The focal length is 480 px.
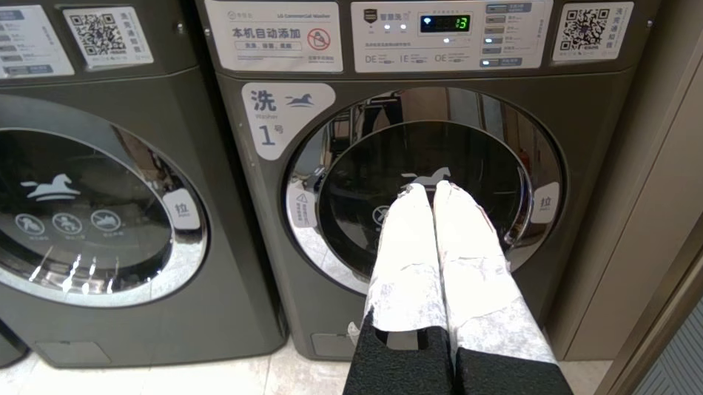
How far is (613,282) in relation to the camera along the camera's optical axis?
1049 mm

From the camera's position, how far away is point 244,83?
0.778 meters

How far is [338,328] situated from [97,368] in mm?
709

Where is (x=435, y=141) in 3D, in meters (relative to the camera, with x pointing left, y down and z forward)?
(-0.147, -0.097, 0.843)

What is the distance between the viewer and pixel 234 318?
48.74 inches

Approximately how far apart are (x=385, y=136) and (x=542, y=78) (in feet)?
0.886

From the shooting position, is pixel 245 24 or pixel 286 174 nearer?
pixel 245 24

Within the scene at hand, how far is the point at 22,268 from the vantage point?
3.590 ft

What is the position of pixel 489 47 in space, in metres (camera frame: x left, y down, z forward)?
(-0.203, -0.220, 0.707)

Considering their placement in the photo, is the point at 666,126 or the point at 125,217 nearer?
the point at 666,126

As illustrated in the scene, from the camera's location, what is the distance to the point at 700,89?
72.4 cm

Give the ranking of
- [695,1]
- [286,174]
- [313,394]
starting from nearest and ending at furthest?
1. [695,1]
2. [286,174]
3. [313,394]

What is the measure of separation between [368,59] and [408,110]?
4.36 inches

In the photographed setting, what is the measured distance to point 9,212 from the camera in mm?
1000

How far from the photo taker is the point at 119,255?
1087 mm

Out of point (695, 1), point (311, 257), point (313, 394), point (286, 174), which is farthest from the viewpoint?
point (313, 394)

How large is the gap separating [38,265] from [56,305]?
0.439 feet

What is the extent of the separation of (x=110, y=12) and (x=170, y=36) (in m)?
0.082

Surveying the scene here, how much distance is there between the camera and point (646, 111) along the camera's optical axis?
31.48 inches

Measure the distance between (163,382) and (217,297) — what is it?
1.216ft

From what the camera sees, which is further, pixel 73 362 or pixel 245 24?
pixel 73 362

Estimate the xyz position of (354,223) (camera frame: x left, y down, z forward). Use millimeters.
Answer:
(-9, 53, 976)

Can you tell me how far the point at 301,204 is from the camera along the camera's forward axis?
0.941 meters
